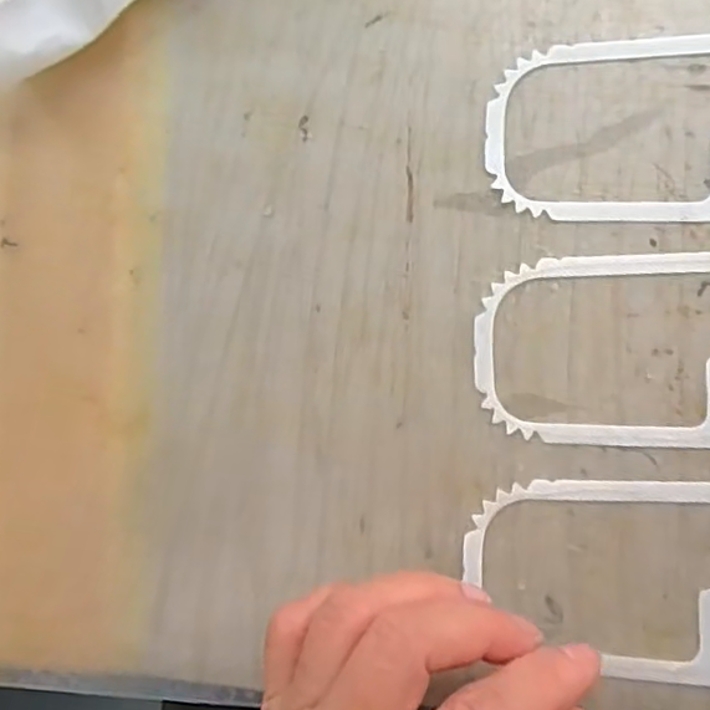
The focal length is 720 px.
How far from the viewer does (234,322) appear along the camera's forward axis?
0.289 m

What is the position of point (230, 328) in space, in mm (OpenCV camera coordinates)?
(-48, -12, 290)

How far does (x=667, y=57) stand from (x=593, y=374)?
0.121 metres

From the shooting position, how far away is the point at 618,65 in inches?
9.91

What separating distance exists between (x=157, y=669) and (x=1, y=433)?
111mm

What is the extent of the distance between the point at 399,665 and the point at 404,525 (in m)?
0.078

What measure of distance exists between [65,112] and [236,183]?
82mm

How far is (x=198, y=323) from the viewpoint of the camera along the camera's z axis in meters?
0.291

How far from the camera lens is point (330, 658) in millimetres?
215

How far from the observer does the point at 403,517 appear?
0.278 meters

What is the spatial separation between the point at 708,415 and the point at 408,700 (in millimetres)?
139

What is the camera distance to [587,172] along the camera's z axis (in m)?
0.254

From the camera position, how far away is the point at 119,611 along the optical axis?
0.301 metres

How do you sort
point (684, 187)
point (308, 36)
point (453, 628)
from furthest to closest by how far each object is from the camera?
point (308, 36), point (684, 187), point (453, 628)

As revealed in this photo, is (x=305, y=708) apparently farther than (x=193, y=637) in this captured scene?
No

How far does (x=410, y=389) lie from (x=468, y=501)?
46 mm

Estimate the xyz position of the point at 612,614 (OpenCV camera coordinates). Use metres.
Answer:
(0.093, 0.092, 0.261)

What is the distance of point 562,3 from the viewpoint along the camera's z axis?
0.255m

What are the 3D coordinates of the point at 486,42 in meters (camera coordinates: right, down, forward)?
(0.052, -0.122, 0.264)

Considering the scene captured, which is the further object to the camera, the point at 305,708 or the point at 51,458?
the point at 51,458

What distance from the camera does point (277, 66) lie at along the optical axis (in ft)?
0.924

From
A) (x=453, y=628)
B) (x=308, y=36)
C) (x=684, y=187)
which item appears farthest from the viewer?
(x=308, y=36)

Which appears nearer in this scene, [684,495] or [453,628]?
[453,628]
